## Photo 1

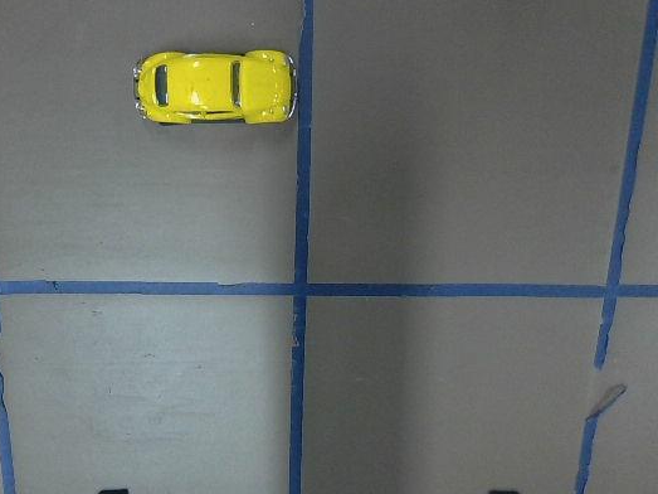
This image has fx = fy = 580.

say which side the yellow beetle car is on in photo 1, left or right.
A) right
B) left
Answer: B
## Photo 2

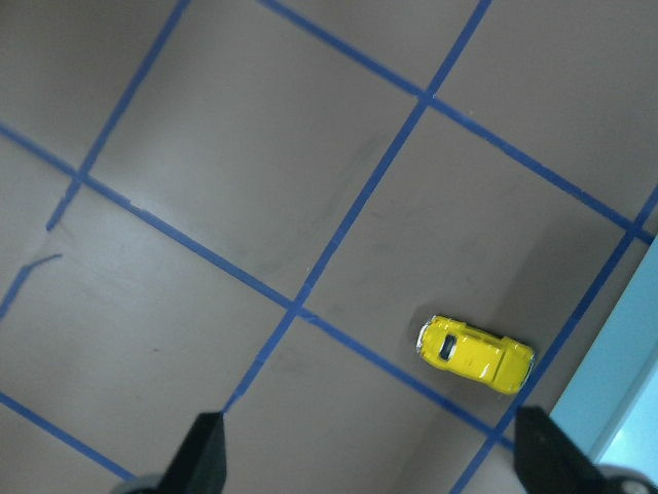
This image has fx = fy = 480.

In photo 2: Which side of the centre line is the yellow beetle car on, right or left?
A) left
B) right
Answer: B
